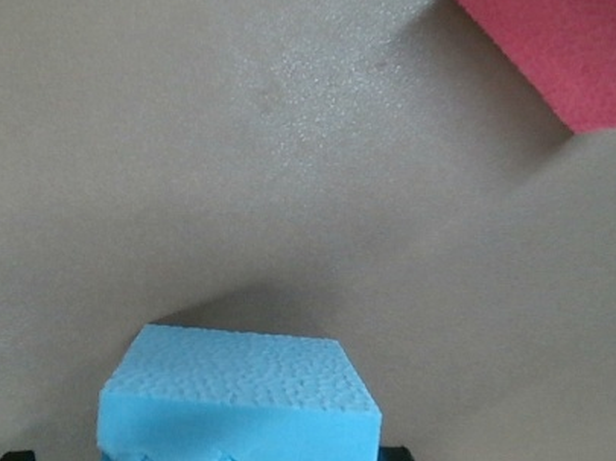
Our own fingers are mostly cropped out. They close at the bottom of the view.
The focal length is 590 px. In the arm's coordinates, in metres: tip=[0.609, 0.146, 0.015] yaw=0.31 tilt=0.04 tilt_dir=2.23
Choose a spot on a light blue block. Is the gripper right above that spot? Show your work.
Light blue block: pixel (238, 437)
Spot straight below the gripper: (208, 460)
Gap right in the picture ≈ 0.008 m
Gap up in the picture ≈ 0.023 m
Picture right, in the arm's axes = (cos(yaw), sin(yaw)) = (cos(0.31), sin(0.31)) = (0.952, 0.305)
Picture up, in the arm's axes = (-sin(yaw), cos(yaw)) = (-0.305, 0.952)
Move = gap right * picture right + gap up * picture up = 0.008 * (0.952, 0.305) + 0.023 * (-0.305, 0.952) = (0.001, 0.024) m
Target = tip + move = (0.609, 0.146) + (0.001, 0.024) = (0.610, 0.170) m
Length of the move = sqrt(0.001^2 + 0.024^2) = 0.024 m
Lined up (within 0.02 m)? 0.024 >= 0.02, so no
